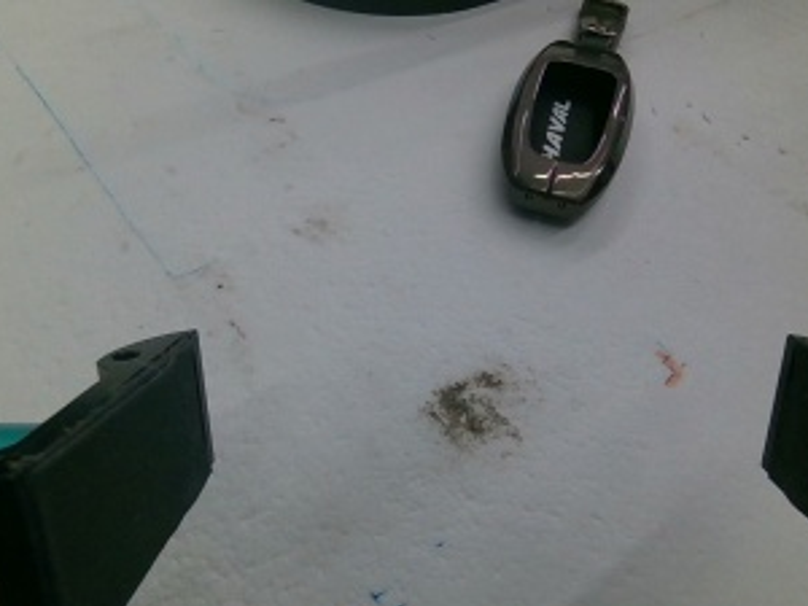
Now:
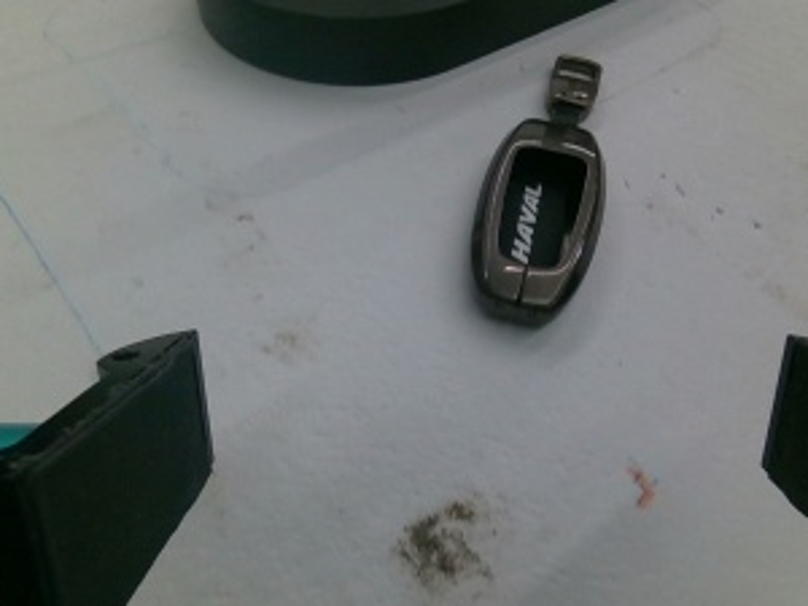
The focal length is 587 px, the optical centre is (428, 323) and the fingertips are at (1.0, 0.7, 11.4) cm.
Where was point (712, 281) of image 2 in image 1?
[738, 196]
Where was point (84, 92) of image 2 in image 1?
[119, 8]
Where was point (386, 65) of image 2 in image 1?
out of view
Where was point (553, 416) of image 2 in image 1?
[581, 302]
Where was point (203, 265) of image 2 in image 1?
[234, 157]
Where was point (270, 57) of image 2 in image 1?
out of view
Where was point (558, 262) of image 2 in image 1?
[588, 159]
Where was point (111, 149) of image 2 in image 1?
[145, 56]
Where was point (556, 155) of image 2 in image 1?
[585, 69]
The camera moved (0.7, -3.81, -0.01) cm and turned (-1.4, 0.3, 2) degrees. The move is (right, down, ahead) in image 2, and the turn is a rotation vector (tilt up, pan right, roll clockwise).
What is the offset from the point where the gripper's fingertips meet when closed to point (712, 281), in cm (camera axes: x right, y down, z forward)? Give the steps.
Match in image 1: (738, 196)
Lens distortion: small
Corrected for the turn = (738, 196) rotated by (1.4, -0.3, -2) degrees = (731, 171)
Parallax in y = 171 - 281 = -110 px
Pixels from centre = 171 - 323 = -152 px
Depth = (focal length * move down - pixels from centre * move ahead) / parallax = (587 * (-3.81) - (-152) * (-0.01)) / (-110) = (-2236.47 - 1.52) / (-110) = -2237.99 / (-110) = 20.3 cm
Right of the camera = (x - centre x) * depth / focal length = (712 - 428) * 20.3 / 587 = 9.8 cm
Down from the camera = (y - centre y) * depth / focal length = (281 - 323) * 20.3 / 587 = -1.5 cm
Offset = (right, down, depth) - fingertips = (9.8, -1.5, 20.3) - (1.0, 0.7, 11.4) = (8.8, -2.2, 8.9) cm
Between the fingers? no
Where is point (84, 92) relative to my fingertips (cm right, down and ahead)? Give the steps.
Match in image 1: (119, 8)
Lens distortion: small
Corrected for the turn = (119, 8) rotated by (1.4, -0.3, -2) degrees = (100, 0)
Parallax in y = 0 - 92 = -92 px
Pixels from centre = 0 - 323 = -323 px
Depth = (focal length * move down - pixels from centre * move ahead) / parallax = (587 * (-3.81) - (-323) * (-0.01)) / (-92) = (-2236.47 - 3.23) / (-92) = -2239.7 / (-92) = 24.3 cm
Right of the camera: about -14.4 cm
Down from the camera: about -9.7 cm
Offset = (right, down, depth) - fingertips = (-14.4, -9.7, 24.3) - (1.0, 0.7, 11.4) = (-15.4, -10.4, 12.9) cm
Between the fingers? no
